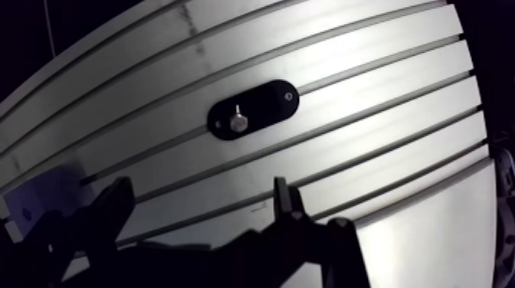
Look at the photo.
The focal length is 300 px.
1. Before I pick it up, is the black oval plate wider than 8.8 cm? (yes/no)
no
